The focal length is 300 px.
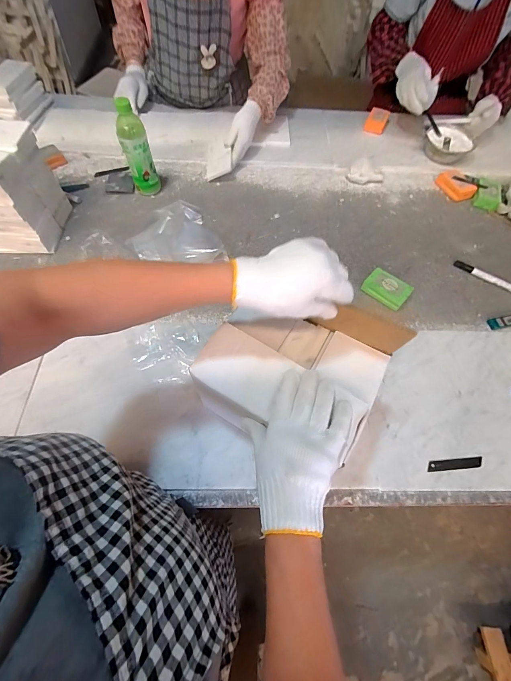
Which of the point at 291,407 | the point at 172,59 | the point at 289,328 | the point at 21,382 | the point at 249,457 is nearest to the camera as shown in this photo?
the point at 291,407

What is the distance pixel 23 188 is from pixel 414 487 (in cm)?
92.4

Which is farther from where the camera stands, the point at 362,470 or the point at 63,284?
the point at 362,470

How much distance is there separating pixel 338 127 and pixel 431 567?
159.1 cm

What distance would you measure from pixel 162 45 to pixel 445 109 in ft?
3.164

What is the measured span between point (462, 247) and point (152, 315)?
0.809 m

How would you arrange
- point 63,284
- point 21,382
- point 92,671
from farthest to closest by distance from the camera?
point 21,382 > point 63,284 > point 92,671

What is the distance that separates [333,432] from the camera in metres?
0.330

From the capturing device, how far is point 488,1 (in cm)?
84.1

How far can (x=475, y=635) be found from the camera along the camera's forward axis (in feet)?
3.326

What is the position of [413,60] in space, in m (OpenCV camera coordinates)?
(0.462, -0.817, 0.864)

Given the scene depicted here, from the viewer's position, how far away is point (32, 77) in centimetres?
87.2

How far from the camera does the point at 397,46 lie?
0.916 metres

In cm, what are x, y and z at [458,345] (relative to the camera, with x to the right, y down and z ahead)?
(43.2, 1.1, 62.8)

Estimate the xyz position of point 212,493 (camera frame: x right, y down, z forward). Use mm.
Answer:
(-70, 249, 483)

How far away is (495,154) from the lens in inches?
37.58

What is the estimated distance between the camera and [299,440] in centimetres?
32.0

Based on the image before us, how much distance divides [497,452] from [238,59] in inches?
49.11

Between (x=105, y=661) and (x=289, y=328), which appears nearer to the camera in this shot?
(x=105, y=661)

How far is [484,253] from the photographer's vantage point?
75.6 centimetres

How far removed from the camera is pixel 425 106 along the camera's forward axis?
86.3 centimetres

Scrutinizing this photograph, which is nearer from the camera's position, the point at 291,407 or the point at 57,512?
the point at 57,512

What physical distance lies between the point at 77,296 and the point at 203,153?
0.789 m
